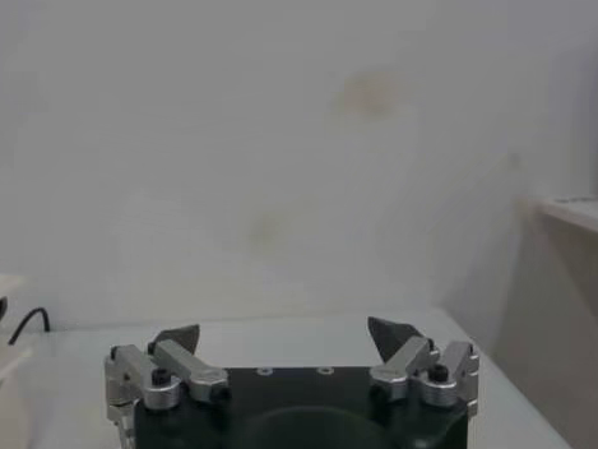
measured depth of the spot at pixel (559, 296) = 0.673 m
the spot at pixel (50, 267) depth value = 0.596 m
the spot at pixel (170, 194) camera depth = 0.582 m
